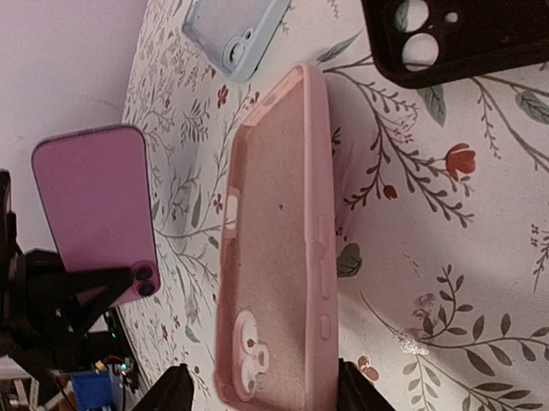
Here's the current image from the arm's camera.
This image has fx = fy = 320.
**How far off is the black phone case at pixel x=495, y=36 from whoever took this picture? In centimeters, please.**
Close to 6.8cm.

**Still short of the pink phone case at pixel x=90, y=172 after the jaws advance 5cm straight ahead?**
yes

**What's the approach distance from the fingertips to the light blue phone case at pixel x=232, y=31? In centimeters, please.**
Something like 17.8cm.

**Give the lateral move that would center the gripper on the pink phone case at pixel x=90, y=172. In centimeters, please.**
Maybe 9.8cm left.

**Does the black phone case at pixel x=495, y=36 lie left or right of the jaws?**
Right.

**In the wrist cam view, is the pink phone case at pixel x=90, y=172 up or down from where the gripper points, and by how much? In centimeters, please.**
Should be 4.1cm up.

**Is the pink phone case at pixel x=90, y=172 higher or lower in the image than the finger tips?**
In the image, the pink phone case at pixel x=90, y=172 appears higher than the finger tips.

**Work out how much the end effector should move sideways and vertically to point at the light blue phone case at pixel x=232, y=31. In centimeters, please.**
Correction is 1.8cm left and 12.5cm up.

